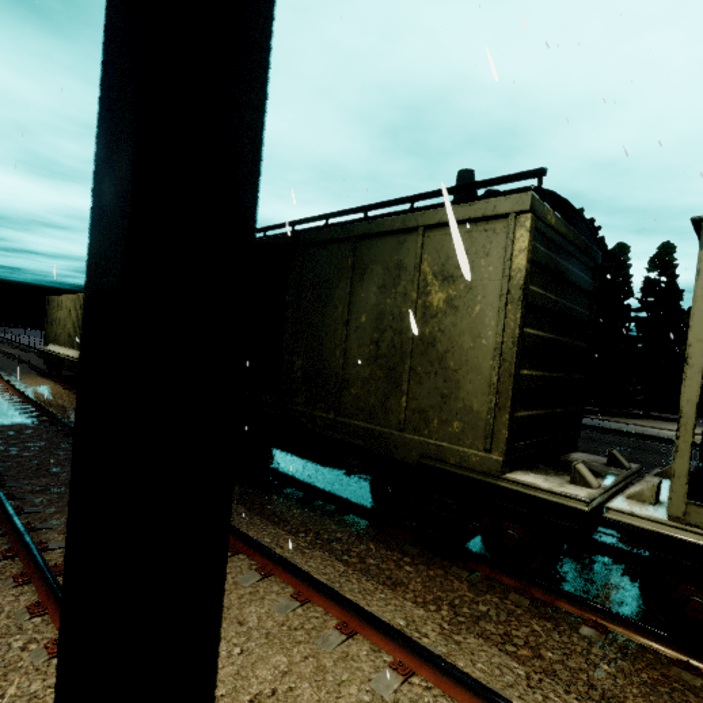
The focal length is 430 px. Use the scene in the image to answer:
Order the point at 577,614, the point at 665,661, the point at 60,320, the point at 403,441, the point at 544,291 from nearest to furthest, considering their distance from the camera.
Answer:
the point at 665,661 < the point at 577,614 < the point at 544,291 < the point at 403,441 < the point at 60,320

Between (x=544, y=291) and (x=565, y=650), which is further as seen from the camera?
(x=544, y=291)

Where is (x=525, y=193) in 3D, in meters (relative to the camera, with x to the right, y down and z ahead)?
(2.06, -1.85, 5.12)

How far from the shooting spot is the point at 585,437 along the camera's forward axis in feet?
67.4

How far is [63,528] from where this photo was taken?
19.5 feet

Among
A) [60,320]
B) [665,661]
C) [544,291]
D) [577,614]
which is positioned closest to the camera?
[665,661]

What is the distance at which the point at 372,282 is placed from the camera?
6797 mm

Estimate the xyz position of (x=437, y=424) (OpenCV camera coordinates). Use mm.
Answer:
(1180, 987, 5799)

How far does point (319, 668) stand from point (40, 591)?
2.98 metres

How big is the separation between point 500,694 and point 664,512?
248 centimetres

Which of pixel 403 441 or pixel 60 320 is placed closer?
pixel 403 441

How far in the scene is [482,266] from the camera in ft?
18.1

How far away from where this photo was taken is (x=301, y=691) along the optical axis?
3433 millimetres

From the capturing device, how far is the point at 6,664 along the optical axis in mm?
3478

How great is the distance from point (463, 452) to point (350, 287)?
318 centimetres

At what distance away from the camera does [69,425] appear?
11217mm

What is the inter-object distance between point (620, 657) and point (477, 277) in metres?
4.36

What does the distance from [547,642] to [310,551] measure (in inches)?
122

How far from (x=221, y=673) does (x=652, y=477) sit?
5763mm

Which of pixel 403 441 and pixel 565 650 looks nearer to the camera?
pixel 565 650

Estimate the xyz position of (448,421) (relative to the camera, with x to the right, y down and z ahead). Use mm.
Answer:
(1301, 932, 5684)

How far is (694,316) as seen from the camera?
3.99 m

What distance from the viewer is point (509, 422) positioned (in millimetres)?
5130
